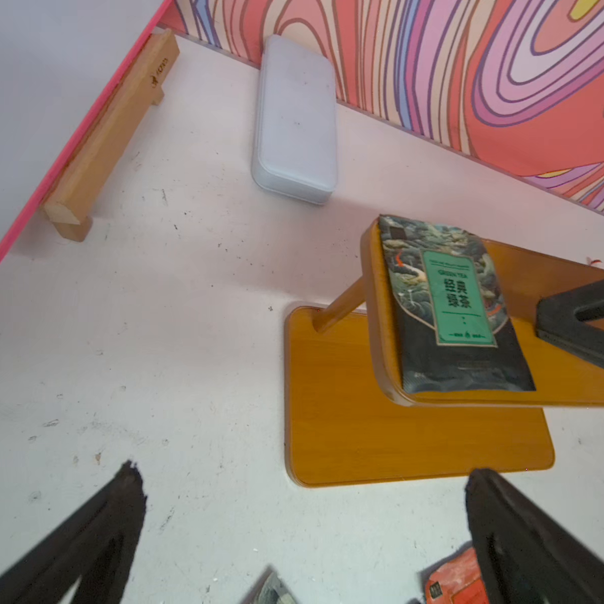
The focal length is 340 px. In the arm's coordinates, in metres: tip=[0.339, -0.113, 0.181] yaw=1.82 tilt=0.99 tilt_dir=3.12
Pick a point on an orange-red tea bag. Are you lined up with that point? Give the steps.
Orange-red tea bag: at (450, 581)
Spot straight below the gripper: (212, 483)
Offset right in the image ≈ 0.192 m
Offset up in the image ≈ -0.064 m
Image right, in the arm's axes = (cos(yaw), sin(yaw)) = (cos(1.82), sin(1.82)) = (-0.247, 0.969)
Image up, in the arm's axes = (-sin(yaw), cos(yaw)) = (-0.969, -0.247)
Move = offset right × image right + offset up × image up = 0.192 × (-0.247, 0.969) + (-0.064) × (-0.969, -0.247) = (0.015, 0.202) m
New position = tip + move = (0.339, -0.113) + (0.015, 0.202) = (0.354, 0.089) m
Distance to move = √(0.015² + 0.202²) = 0.203 m
Lined up (within 0.02 m)? 0.203 ≥ 0.02, so no
